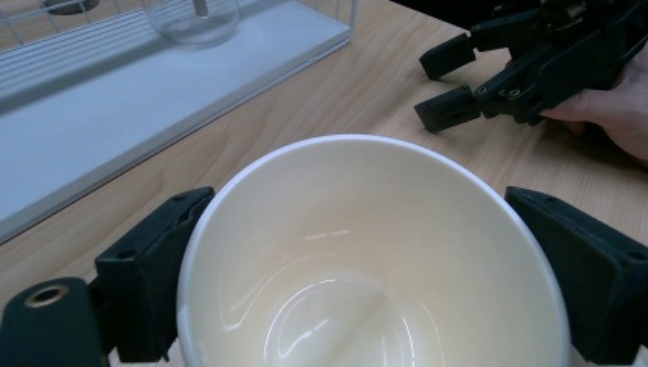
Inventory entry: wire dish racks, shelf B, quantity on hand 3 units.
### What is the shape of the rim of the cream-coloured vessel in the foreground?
Round

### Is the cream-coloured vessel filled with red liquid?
No, it is not.

### The surface at (x=60, y=71) and the surface at (x=364, y=178): which of them is farther from the lens?
the surface at (x=60, y=71)

### What distance separates the surface at (x=277, y=84) from the camera?
26.9 centimetres

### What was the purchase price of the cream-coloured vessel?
The photo does not show the price, so it cannot be determined.

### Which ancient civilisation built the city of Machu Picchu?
The Inca civilisation

### Which of the surface at (x=155, y=236) and the cream cup @ (x=373, y=260) is at the greater distance from the camera?
the cream cup @ (x=373, y=260)

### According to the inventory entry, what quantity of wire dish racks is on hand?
3 units

